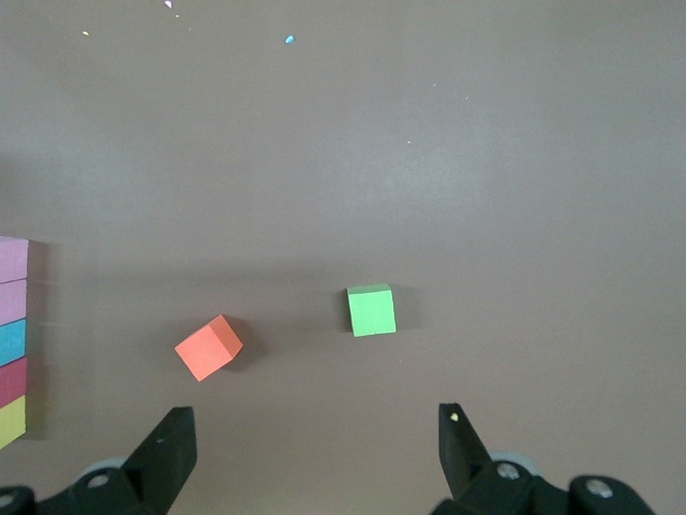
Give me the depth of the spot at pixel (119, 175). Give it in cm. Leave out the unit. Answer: 60.5
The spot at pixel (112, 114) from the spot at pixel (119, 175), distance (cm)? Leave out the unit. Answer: 8.7
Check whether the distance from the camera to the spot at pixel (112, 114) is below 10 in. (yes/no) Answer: no
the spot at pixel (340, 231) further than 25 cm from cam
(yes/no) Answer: yes
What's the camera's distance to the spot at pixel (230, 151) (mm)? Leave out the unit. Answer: 599
